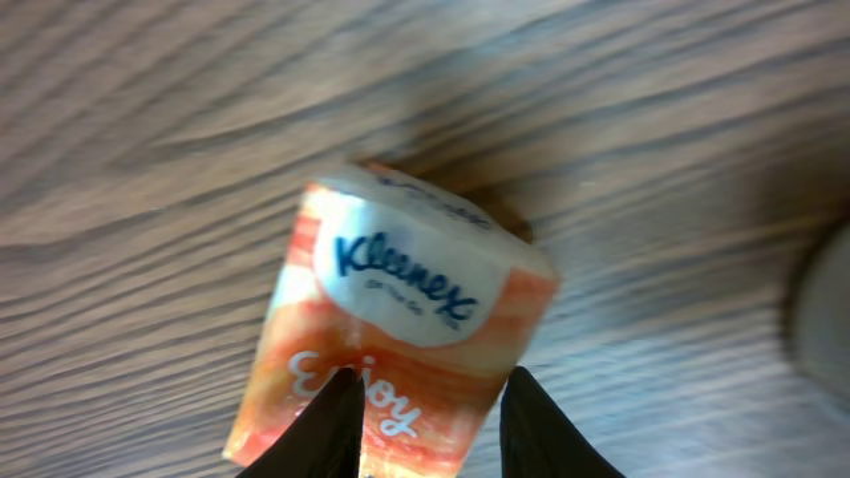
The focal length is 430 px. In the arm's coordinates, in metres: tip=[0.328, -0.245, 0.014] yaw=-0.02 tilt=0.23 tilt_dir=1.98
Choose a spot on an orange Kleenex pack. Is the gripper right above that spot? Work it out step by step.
Orange Kleenex pack: at (415, 292)
Spot straight below the gripper: (421, 392)
Gap right in the image ≈ -0.002 m
Gap up in the image ≈ 0.026 m
Image right, in the arm's axes = (cos(yaw), sin(yaw)) = (cos(-0.02), sin(-0.02)) = (1.000, -0.020)
Image up, in the arm's axes = (-sin(yaw), cos(yaw)) = (0.020, 1.000)
Move = gap right · image right + gap up · image up = -0.002 · (1.000, -0.020) + 0.026 · (0.020, 1.000) = (-0.001, 0.026) m
New position = tip + move = (0.328, -0.245) + (-0.001, 0.026) = (0.327, -0.219) m
Distance to move = √((-0.001)² + 0.026²) = 0.026 m
Lined up (within 0.02 m)? 0.026 ≥ 0.02, so no
